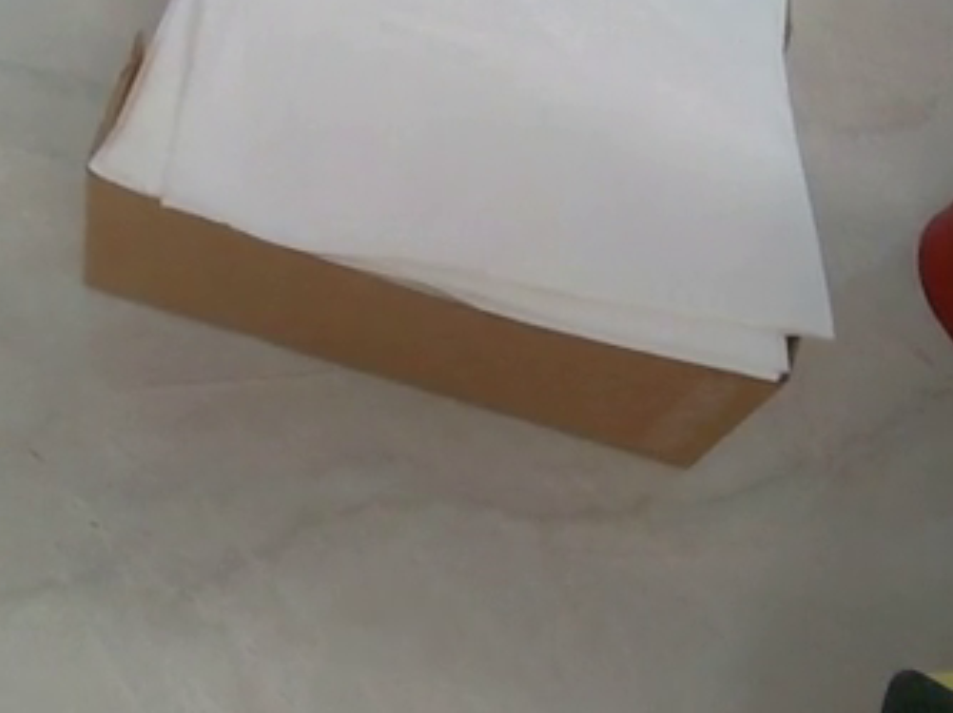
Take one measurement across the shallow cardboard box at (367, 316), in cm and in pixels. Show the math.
Physical size: about 20.0 cm
Endpoints: (87, 231), (731, 427)
Apparent size = sqrt((731 - 87)^2 + (427 - 231)^2) = 673 px
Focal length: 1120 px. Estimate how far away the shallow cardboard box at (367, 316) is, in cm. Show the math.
Distance = focal length * physical size / apparent size = 1120 * 20.0 / 673 = 33.3 cm
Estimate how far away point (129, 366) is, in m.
0.343
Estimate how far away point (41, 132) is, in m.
0.382
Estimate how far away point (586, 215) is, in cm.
32.5
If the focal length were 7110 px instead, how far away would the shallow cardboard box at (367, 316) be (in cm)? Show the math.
Distance = focal length * physical size / apparent size = 7110 * 20.0 / 673 = 211.3 cm
